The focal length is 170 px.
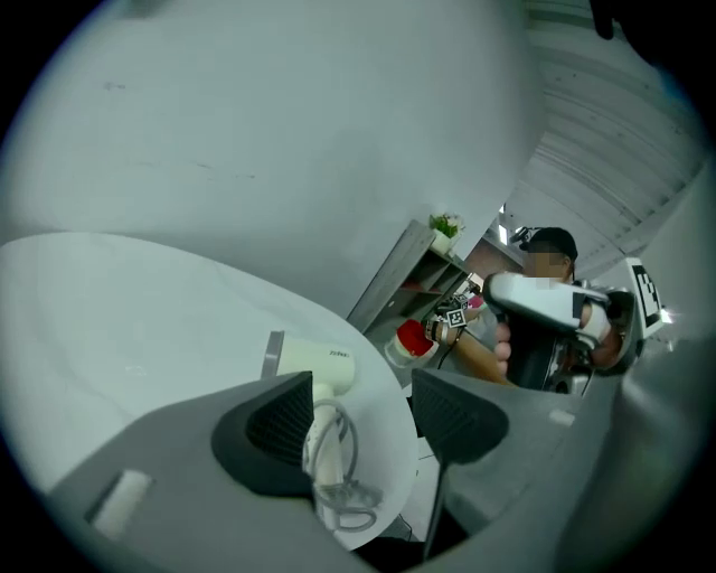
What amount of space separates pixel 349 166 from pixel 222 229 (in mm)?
362

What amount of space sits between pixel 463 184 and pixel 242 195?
0.892m

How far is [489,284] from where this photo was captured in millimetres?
114

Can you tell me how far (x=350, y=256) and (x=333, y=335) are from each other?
0.361m

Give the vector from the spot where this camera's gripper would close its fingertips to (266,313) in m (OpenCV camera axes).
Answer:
(-0.180, -0.004, 0.180)

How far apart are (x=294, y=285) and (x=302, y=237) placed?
0.599ft

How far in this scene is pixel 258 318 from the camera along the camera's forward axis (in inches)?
10.81

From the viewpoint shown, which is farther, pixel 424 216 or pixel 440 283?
pixel 440 283

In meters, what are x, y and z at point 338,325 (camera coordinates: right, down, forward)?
(-0.045, 0.083, 0.360)

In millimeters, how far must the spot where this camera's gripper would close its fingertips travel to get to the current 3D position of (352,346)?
231

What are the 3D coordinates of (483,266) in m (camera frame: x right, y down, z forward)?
(3.874, -0.634, 4.537)

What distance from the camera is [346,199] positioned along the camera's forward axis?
0.461 m

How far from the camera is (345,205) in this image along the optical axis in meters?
0.472

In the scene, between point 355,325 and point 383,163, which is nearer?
point 383,163

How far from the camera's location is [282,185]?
0.346 meters

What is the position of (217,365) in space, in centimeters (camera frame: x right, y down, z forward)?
(-19.5, 10.8, 18.0)

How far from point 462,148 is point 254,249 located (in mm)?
855

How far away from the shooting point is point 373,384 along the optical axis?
0.280 metres

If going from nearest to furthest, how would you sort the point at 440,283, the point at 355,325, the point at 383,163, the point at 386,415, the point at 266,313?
the point at 386,415
the point at 266,313
the point at 383,163
the point at 355,325
the point at 440,283

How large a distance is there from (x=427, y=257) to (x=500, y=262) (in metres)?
5.132

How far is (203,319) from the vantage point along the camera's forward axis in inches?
8.32

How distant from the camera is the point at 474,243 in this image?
118.5 cm

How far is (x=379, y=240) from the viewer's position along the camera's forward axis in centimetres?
64.1

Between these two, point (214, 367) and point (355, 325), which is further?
point (355, 325)

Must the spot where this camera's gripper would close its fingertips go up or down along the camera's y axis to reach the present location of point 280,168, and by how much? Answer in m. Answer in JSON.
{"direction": "up", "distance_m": 0.325}

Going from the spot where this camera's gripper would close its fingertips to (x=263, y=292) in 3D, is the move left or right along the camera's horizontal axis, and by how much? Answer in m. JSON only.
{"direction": "left", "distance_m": 0.206}

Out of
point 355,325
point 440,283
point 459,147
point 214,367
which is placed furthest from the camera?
point 440,283
